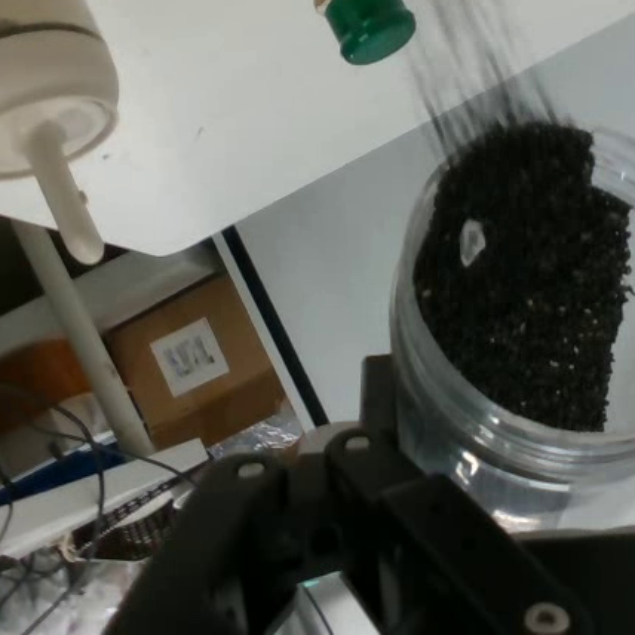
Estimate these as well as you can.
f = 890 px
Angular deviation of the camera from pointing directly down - 82 degrees
